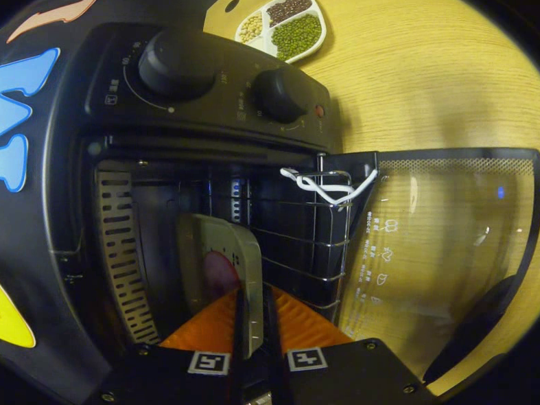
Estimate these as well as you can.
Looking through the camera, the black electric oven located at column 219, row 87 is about 88 millimeters away.
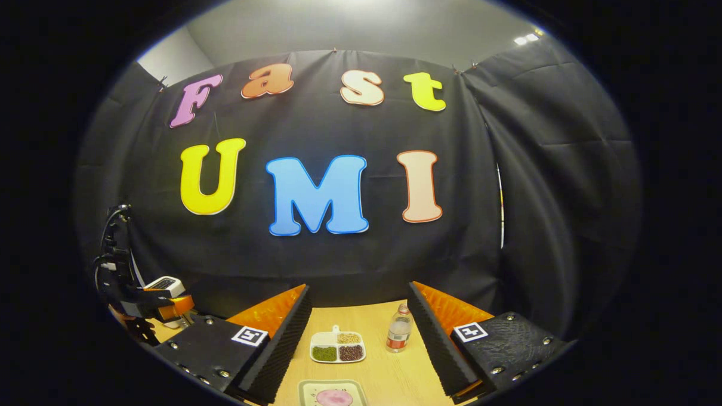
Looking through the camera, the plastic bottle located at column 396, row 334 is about 352 millimeters away.
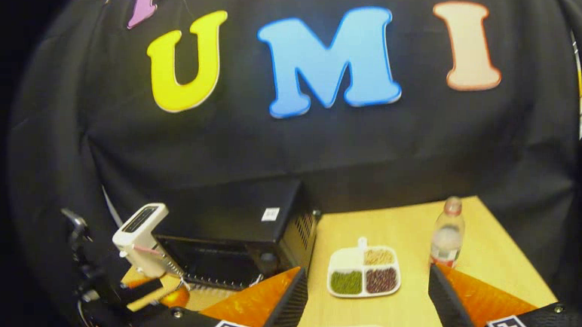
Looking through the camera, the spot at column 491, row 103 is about 428 millimeters away.
